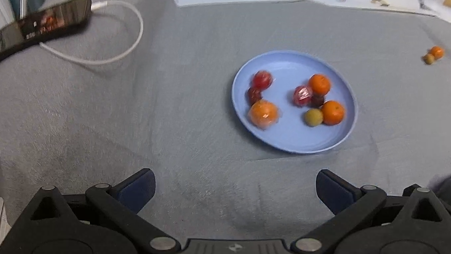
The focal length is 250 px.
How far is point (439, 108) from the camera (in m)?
0.396
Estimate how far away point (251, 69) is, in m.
0.408
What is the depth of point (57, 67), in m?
0.218
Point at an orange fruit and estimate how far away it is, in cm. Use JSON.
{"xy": [332, 110], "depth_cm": 35.2}
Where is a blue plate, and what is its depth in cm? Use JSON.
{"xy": [291, 69], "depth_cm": 42.3}
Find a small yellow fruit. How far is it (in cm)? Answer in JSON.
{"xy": [314, 115], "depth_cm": 35.7}
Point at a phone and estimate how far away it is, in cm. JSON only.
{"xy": [60, 20], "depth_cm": 23.6}
